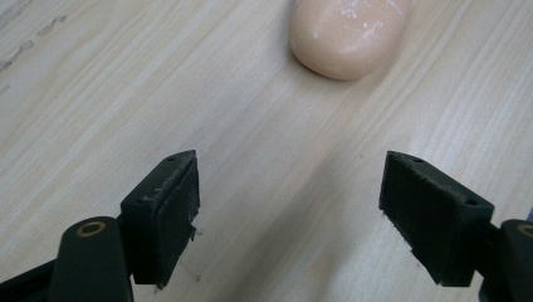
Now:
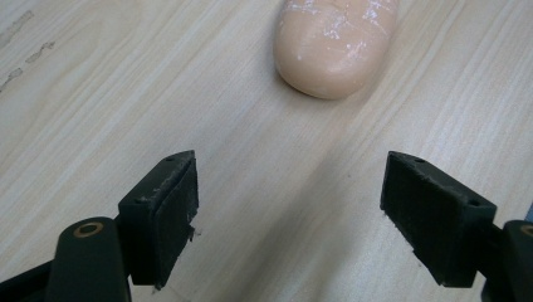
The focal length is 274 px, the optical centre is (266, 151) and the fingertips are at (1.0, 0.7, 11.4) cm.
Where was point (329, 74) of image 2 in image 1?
[345, 53]
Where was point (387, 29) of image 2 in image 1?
[404, 10]
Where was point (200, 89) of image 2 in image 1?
[213, 67]
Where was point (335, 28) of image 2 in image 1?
[353, 7]
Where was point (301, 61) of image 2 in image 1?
[317, 38]
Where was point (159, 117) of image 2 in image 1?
[171, 93]
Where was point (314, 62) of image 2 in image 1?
[331, 40]
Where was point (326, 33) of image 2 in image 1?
[343, 11]
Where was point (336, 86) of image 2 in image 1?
[351, 65]
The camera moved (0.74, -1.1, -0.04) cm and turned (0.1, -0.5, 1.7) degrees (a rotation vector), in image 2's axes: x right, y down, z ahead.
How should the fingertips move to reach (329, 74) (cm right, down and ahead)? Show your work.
In image 1: (345, 53)
Lens distortion: small
Without the rotation = (345, 53) rotated by (-0.1, 0.5, -1.7) degrees = (345, 51)
Parallax in y = 51 - 74 = -23 px
Pixels from centre = 51 - 151 = -100 px
Depth = (focal length · move down - pixels from centre · move ahead) / parallax = (274 · (-1.1) - (-100) · (-0.04)) / (-23) = (-301.4 - 4) / (-23) = -305.4 / (-23) = 13.3 cm
Right of the camera = (x - centre x) · depth / focal length = (329 - 266) · 13.3 / 274 = 3.1 cm
Down from the camera = (y - centre y) · depth / focal length = (74 - 151) · 13.3 / 274 = -3.7 cm
Offset = (right, down, depth) - fingertips = (3.1, -3.7, 13.3) - (1.0, 0.7, 11.4) = (2.1, -4.4, 1.9) cm
Between the fingers? no
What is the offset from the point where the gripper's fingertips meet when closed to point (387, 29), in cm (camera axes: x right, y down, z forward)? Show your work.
In image 1: (404, 10)
Lens distortion: small
Without the rotation = (404, 10) rotated by (-0.1, 0.5, -1.7) degrees = (403, 6)
Parallax in y = 6 - 29 = -23 px
Pixels from centre = 6 - 151 = -145 px
Depth = (focal length · move down - pixels from centre · move ahead) / parallax = (274 · (-1.1) - (-145) · (-0.04)) / (-23) = (-301.4 - 5.8) / (-23) = -307.2 / (-23) = 13.4 cm
Right of the camera = (x - centre x) · depth / focal length = (387 - 266) · 13.4 / 274 = 5.9 cm
Down from the camera = (y - centre y) · depth / focal length = (29 - 151) · 13.4 / 274 = -6.0 cm
Offset = (right, down, depth) - fingertips = (5.9, -6.0, 13.4) - (1.0, 0.7, 11.4) = (4.9, -6.7, 2.0) cm
Between the fingers? no
